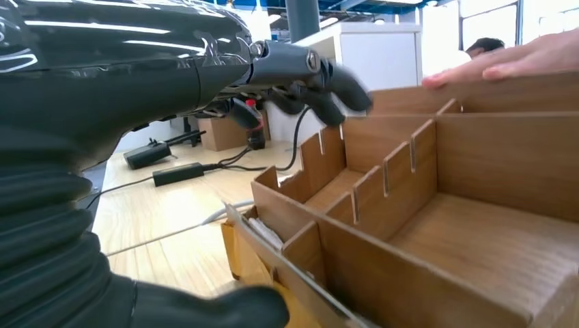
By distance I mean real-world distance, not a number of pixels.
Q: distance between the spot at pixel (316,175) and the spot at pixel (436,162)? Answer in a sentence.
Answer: The distance separating the spot at pixel (316,175) and the spot at pixel (436,162) is roughly 98 mm.
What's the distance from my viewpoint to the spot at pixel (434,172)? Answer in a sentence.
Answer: In camera coordinates, the spot at pixel (434,172) has a depth of 181 mm.
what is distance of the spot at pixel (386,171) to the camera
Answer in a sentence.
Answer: The spot at pixel (386,171) appears at a camera distance of 157 mm.
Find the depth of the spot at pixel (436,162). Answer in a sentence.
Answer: The z-distance from the camera to the spot at pixel (436,162) is 181 mm.
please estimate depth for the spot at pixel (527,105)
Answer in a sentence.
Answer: The camera is separated from the spot at pixel (527,105) by 154 mm.
